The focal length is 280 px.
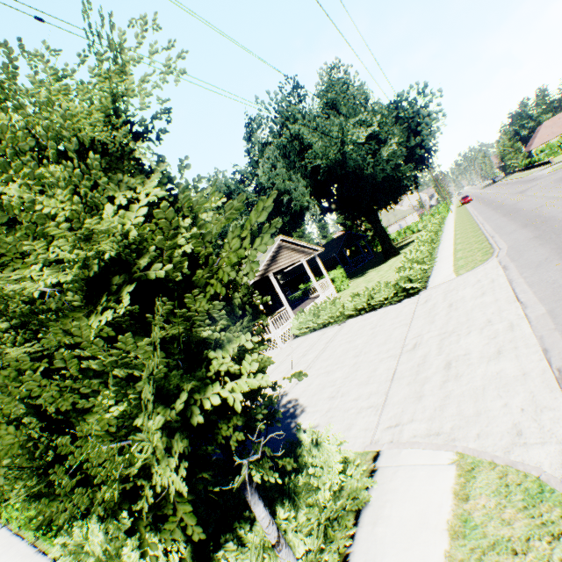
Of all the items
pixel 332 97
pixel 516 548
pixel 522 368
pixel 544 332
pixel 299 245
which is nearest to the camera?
pixel 516 548

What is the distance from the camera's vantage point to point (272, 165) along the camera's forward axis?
29047mm

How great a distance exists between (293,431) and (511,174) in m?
97.6

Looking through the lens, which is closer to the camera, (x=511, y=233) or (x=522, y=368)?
(x=522, y=368)

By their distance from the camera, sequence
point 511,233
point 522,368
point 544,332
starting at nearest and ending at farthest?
point 522,368
point 544,332
point 511,233

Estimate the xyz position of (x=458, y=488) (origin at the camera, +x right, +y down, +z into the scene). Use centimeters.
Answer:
(240, 281, 380)

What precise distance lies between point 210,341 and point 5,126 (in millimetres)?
2296

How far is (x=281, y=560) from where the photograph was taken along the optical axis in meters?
3.35

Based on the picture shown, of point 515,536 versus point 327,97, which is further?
point 327,97

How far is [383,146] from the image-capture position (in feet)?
79.3

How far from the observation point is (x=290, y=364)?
526 inches

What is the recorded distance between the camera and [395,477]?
14.7ft

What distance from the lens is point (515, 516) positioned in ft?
10.5

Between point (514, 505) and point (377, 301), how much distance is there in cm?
1180

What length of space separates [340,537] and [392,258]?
31914mm

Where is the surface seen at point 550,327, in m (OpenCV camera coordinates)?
(5.94, 1.02, 6.20)

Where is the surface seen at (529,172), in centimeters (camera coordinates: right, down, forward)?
(4450, -1945, 5041)

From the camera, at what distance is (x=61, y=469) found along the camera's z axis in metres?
1.86

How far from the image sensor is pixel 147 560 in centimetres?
435

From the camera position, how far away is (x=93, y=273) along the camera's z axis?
7.43 feet

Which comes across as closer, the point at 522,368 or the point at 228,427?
the point at 228,427

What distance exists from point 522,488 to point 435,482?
102cm

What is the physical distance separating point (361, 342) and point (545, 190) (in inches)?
991
